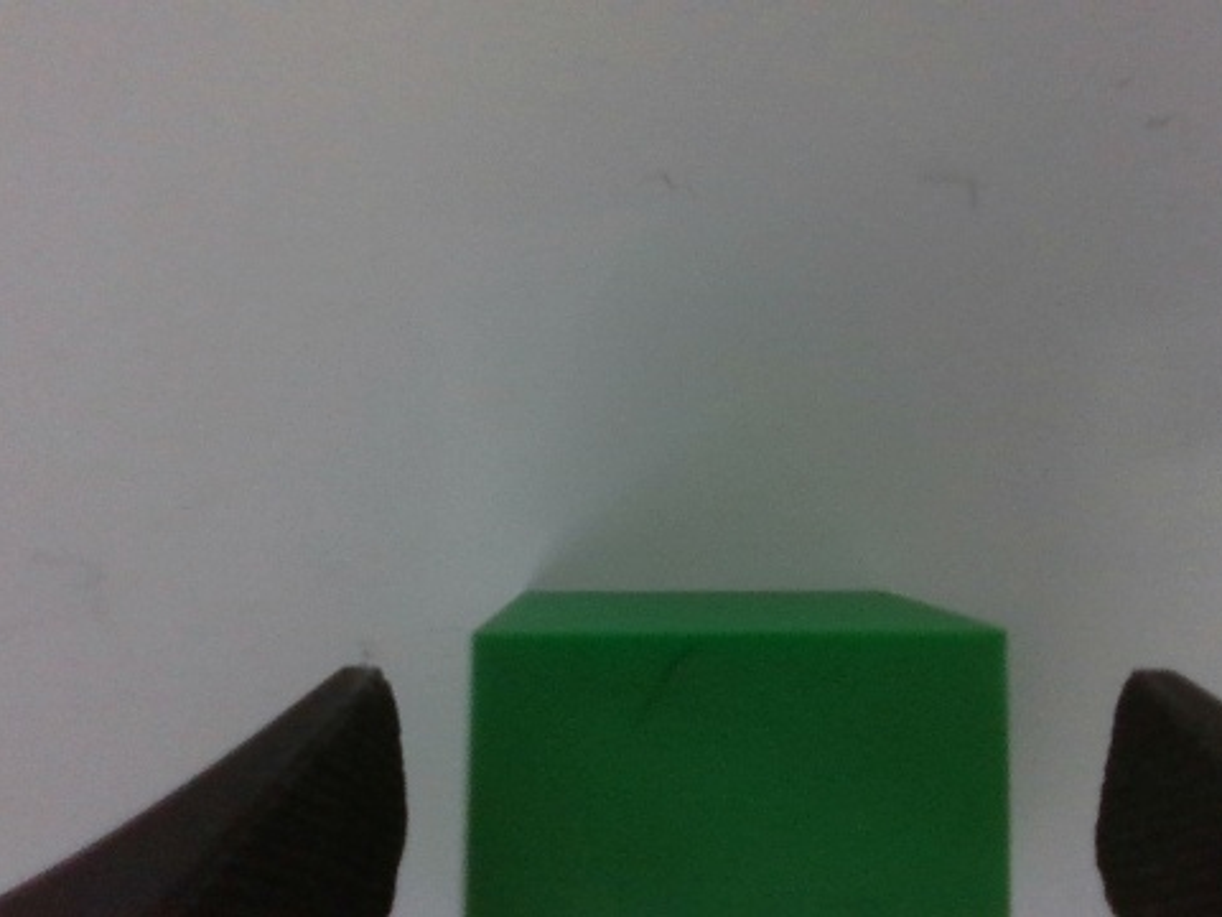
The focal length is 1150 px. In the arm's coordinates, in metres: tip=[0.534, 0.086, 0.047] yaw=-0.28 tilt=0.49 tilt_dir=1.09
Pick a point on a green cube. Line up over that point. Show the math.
Green cube: at (739, 750)
Where the gripper would land: (741, 775)
Gap right in the picture ≈ -0.001 m
Gap up in the picture ≈ 0.004 m
Picture right, in the arm's axes = (cos(yaw), sin(yaw)) = (cos(-0.28), sin(-0.28)) = (0.961, -0.276)
Picture up, in the arm's axes = (-sin(yaw), cos(yaw)) = (0.276, 0.961)
Move = gap right · picture right + gap up · picture up = -0.001 · (0.961, -0.276) + 0.004 · (0.276, 0.961) = (0.000, 0.004) m
Target = tip + move = (0.534, 0.086) + (0.000, 0.004) = (0.534, 0.090) m
Length of the move = √(0.000² + 0.004²) = 0.004 m
Lined up before moving (within 0.02 m)? 0.004 < 0.02, so yes
